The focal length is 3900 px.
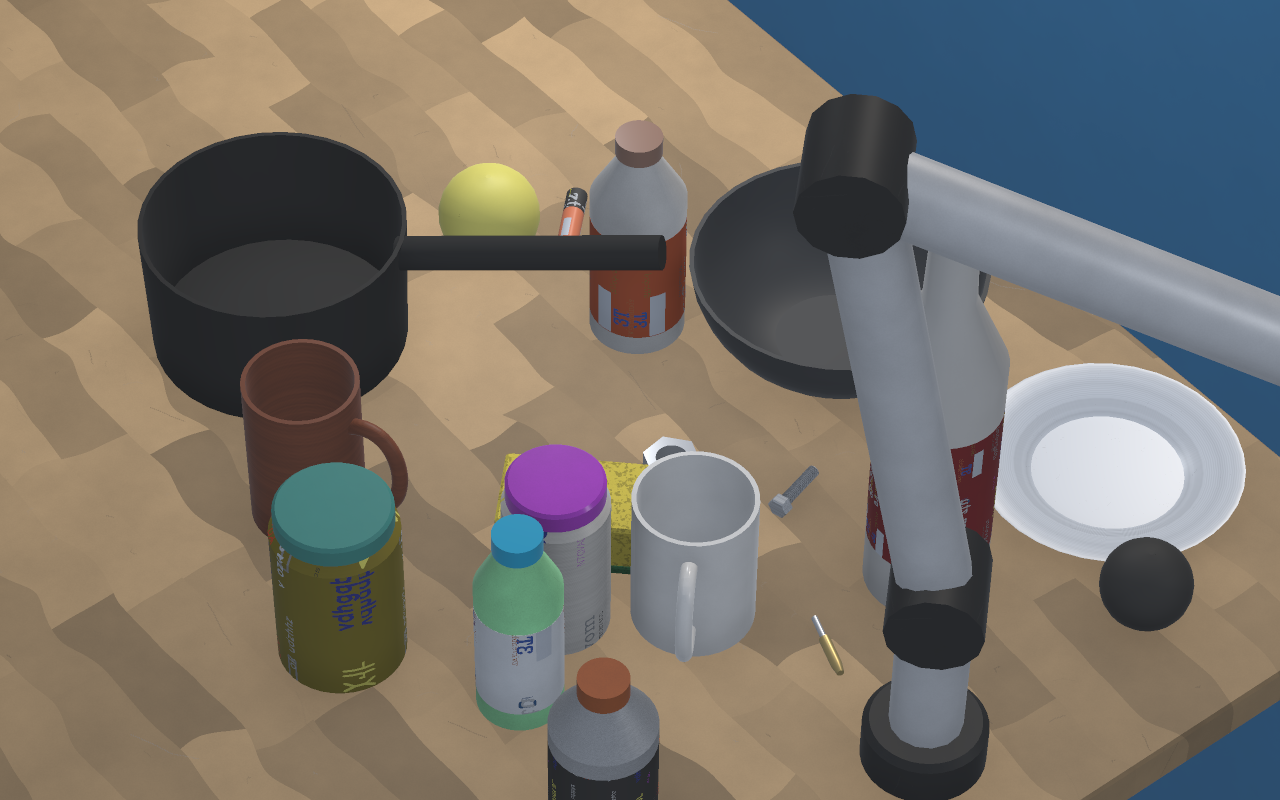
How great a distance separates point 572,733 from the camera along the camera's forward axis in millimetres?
2171

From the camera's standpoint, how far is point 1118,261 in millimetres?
1986

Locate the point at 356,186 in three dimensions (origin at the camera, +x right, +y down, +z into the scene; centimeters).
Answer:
(-18.4, -13.8, 252.6)

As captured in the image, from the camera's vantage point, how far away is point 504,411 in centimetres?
247.9

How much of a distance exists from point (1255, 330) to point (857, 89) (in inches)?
44.69

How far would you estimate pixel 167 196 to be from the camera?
2500mm

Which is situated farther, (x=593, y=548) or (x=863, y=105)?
(x=593, y=548)

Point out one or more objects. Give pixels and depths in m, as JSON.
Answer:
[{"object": "bottle", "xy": [603, 738], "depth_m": 2.165}]

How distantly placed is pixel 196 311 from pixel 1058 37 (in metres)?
0.758

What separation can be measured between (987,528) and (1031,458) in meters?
0.130

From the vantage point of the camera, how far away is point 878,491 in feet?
6.940

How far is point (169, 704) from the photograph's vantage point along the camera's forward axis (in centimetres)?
231.0

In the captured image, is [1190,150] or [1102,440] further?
[1190,150]

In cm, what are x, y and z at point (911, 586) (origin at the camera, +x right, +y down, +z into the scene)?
(15.0, 10.3, 215.2)

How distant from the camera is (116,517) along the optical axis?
241.3 cm

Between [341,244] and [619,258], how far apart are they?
0.245m

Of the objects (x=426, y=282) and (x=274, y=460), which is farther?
(x=426, y=282)

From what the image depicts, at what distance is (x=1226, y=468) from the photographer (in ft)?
7.983
